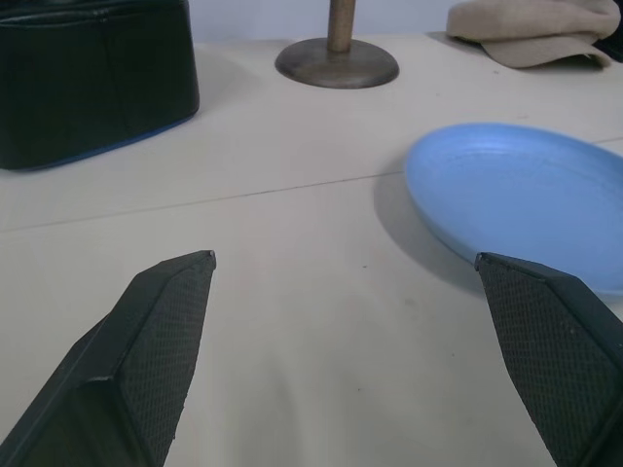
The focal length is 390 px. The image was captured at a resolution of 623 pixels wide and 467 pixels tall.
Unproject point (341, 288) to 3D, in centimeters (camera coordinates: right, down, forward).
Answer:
(1.6, 3.0, 21.9)

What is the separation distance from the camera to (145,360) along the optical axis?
6.3cm

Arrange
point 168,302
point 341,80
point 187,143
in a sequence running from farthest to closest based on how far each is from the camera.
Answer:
point 341,80 → point 187,143 → point 168,302

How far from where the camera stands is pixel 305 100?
16.30 inches

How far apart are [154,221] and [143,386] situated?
0.709ft

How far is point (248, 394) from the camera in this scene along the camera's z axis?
0.559 ft

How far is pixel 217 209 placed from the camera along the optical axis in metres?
0.270

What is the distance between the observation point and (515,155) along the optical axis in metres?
0.324

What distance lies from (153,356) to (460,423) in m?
0.128

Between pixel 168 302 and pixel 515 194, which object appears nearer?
pixel 168 302

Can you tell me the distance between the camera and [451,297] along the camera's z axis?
0.214m

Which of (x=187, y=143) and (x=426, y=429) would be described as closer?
(x=426, y=429)

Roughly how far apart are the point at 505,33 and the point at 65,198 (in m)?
0.559

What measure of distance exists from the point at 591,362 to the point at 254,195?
0.245 meters

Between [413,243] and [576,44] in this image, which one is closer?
[413,243]

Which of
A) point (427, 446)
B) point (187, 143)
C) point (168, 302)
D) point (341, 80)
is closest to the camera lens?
point (168, 302)

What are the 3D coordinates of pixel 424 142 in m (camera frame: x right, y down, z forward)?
(0.088, -0.073, 0.302)

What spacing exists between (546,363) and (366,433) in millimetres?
103

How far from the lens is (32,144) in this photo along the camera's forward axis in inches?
11.17

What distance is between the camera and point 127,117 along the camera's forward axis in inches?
12.70

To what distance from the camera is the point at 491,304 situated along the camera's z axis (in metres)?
0.096

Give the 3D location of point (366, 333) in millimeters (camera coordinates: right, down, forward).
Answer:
(27, 50, 195)

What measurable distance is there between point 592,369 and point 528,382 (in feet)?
0.065
